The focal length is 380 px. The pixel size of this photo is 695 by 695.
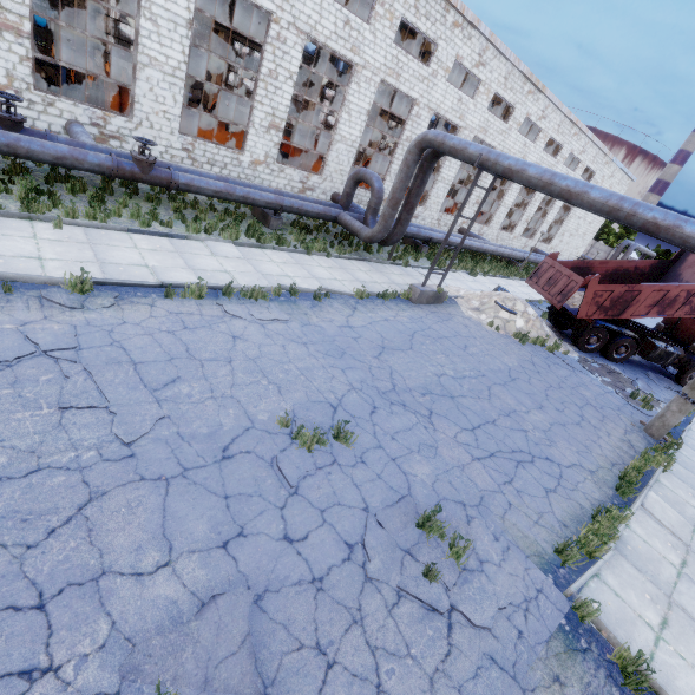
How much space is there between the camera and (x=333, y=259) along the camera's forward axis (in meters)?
14.9

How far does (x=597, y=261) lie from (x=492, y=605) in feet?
57.1

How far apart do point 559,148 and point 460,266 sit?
19407 millimetres

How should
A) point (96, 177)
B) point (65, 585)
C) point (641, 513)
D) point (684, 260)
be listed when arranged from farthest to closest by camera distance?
1. point (684, 260)
2. point (96, 177)
3. point (641, 513)
4. point (65, 585)

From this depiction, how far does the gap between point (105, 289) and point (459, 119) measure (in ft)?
77.2

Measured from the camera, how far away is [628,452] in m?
9.96

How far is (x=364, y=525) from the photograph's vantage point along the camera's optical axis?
515 cm

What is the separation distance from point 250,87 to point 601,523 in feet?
194

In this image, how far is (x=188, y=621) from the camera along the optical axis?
3.45m

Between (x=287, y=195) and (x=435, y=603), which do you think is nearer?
(x=435, y=603)

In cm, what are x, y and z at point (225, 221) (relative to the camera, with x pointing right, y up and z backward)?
(-450, 466, -1406)

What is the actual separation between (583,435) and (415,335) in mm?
5148

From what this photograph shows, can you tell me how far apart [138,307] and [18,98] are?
7.85m

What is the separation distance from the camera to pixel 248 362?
731cm

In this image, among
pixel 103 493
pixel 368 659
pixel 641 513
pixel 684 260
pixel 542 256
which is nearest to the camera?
pixel 368 659

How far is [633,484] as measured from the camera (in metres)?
8.03

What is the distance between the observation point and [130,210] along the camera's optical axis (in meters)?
10.9

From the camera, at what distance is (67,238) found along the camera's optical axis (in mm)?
8814

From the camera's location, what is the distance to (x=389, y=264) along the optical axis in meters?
17.3

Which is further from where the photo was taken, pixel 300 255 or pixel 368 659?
pixel 300 255

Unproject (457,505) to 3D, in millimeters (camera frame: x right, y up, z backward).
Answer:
(1785, -2579, -6104)

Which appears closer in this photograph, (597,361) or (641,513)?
(641,513)

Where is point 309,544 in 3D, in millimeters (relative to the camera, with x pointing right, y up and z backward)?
(-469, -2449, -4648)
